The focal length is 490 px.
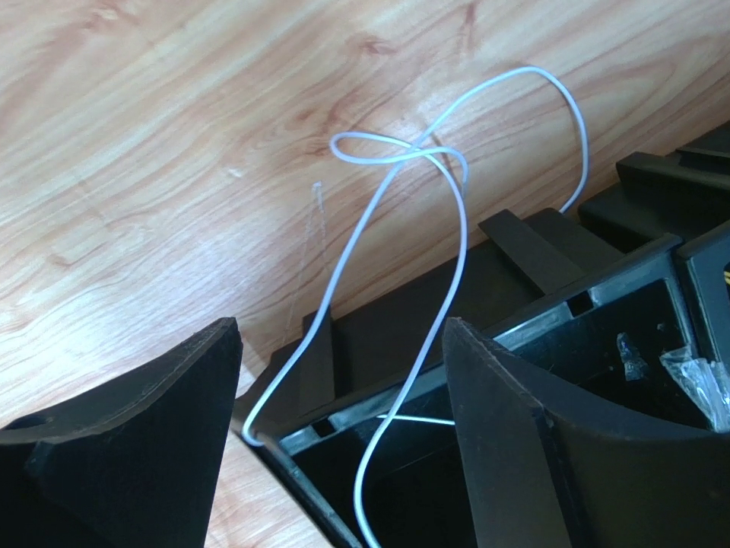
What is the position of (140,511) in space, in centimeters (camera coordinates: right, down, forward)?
(-3.5, 3.7, 7.5)

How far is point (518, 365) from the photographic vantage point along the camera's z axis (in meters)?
0.103

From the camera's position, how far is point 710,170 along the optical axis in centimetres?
17.4

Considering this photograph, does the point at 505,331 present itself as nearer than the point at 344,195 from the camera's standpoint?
Yes

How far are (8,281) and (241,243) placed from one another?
0.347ft

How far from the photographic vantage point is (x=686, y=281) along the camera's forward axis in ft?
0.480

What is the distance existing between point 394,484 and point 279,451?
0.120m

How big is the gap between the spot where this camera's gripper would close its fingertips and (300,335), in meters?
0.091

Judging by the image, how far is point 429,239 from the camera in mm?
224

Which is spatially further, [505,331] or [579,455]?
[505,331]

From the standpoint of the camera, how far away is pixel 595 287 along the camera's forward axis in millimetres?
148

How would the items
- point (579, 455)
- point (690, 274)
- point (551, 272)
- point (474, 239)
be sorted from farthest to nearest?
point (474, 239), point (551, 272), point (690, 274), point (579, 455)

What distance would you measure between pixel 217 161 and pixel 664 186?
0.173m

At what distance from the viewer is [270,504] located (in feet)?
0.908

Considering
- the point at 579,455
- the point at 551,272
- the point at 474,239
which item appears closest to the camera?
the point at 579,455

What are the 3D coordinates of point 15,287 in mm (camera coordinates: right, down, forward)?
(-157, 6, 211)

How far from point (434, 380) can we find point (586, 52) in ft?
0.477

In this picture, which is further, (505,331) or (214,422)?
(505,331)

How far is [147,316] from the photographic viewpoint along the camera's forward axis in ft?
0.733

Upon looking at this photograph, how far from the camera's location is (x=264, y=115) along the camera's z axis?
195mm

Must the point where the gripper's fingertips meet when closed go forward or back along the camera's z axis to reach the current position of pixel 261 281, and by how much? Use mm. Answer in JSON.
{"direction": "forward", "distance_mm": 74}

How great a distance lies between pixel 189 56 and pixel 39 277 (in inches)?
4.65

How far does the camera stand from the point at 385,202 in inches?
8.45

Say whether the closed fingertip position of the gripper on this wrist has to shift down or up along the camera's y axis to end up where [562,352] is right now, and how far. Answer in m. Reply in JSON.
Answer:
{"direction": "down", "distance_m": 0.023}

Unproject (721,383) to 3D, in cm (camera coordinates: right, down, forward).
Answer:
(11.4, 3.5, 16.0)

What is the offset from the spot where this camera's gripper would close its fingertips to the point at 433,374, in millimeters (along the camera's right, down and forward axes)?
(29, 15, 8)

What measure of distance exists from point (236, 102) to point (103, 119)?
0.053 meters
